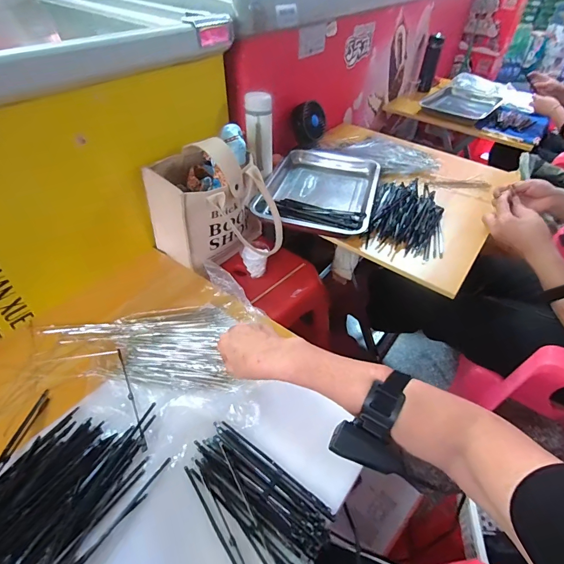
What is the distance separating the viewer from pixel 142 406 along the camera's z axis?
0.549 metres

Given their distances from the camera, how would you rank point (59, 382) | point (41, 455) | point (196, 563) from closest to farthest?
point (196, 563)
point (41, 455)
point (59, 382)

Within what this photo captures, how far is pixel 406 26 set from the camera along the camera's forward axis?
4.236 ft

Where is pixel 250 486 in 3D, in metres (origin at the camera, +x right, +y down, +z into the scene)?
(-0.040, 0.263, 0.458)

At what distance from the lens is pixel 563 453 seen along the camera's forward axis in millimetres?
975

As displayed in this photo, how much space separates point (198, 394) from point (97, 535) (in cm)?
19.9

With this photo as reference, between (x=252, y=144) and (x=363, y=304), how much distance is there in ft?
1.885

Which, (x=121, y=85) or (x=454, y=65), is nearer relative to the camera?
(x=121, y=85)

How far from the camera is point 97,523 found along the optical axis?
0.440 meters

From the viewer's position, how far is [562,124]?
1.157 m

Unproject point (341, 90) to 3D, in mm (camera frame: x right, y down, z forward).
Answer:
(206, -656, 1177)

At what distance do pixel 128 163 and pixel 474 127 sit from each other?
1.228 m

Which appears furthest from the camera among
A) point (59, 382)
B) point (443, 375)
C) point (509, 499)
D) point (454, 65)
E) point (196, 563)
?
point (454, 65)

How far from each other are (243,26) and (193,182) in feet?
1.170

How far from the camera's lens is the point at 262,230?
36.57 inches

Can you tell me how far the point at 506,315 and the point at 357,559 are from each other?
0.592 meters

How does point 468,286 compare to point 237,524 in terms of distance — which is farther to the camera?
point 468,286

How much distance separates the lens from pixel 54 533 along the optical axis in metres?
0.428

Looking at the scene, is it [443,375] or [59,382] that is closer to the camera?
[59,382]

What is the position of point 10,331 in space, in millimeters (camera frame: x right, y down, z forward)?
(-507, 92, 686)

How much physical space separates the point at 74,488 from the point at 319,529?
31.3 cm

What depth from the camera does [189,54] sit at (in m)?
0.688

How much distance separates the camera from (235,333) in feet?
1.532
